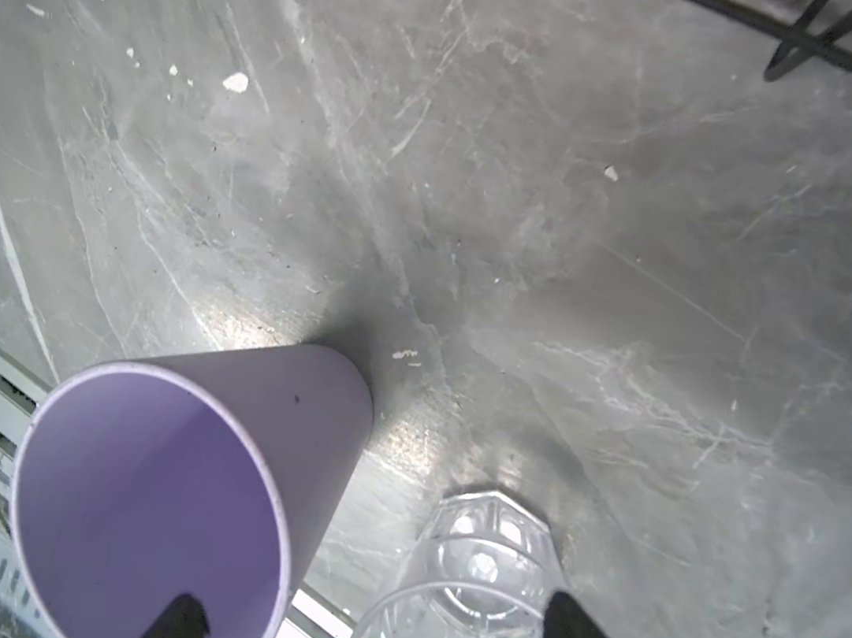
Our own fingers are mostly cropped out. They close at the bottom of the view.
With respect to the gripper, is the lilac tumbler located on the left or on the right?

Hmm, left.

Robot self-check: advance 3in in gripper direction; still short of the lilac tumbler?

no

